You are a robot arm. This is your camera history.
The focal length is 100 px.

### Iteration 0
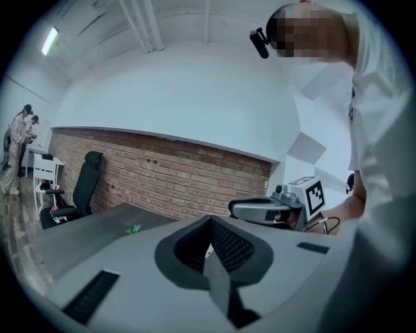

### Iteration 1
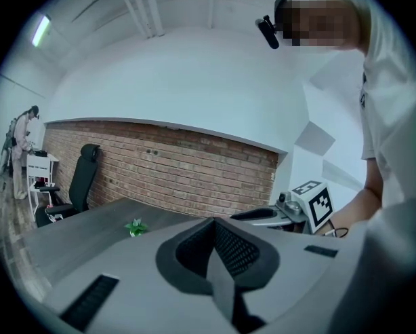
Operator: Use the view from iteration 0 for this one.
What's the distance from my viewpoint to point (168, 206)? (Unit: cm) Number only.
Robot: 79.4
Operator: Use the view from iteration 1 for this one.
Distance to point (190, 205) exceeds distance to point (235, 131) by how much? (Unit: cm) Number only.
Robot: 12.4
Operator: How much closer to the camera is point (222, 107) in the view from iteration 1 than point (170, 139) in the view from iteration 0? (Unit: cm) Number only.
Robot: 13.5
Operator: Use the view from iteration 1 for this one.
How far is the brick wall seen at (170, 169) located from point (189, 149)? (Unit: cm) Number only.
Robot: 22.4
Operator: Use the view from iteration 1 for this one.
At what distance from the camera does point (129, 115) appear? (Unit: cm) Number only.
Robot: 68.2
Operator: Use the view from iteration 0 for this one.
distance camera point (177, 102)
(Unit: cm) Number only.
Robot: 73.3
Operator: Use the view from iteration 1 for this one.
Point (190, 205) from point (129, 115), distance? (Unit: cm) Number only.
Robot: 91.2
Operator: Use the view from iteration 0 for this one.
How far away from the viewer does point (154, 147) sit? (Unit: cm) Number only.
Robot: 83.1
